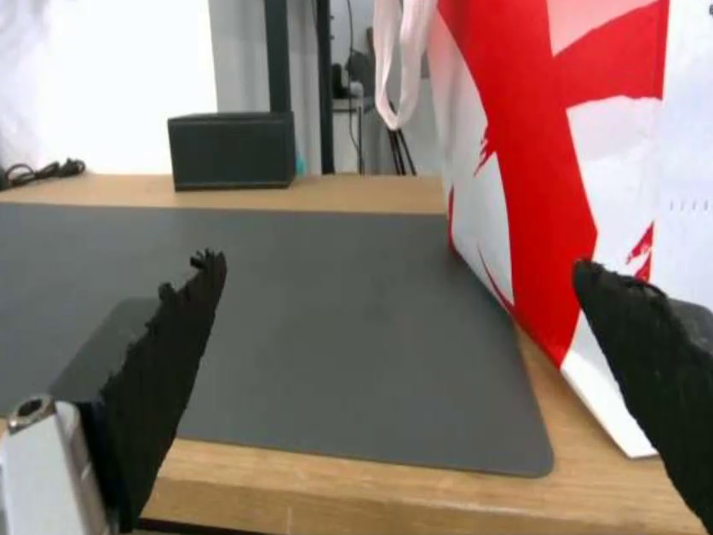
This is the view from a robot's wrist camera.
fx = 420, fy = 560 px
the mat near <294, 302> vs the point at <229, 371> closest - The point at <229, 371>.
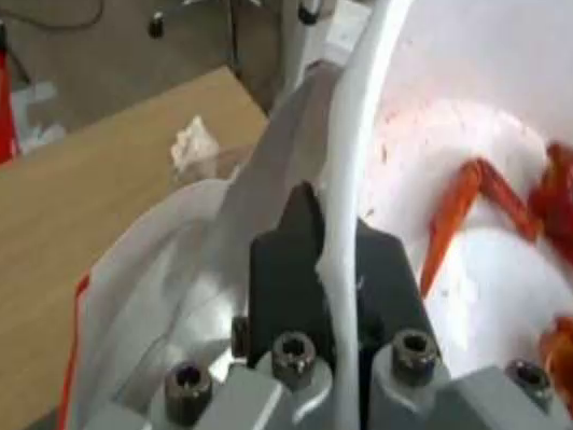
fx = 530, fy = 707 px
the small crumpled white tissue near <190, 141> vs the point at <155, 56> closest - The small crumpled white tissue near <190, 141>.
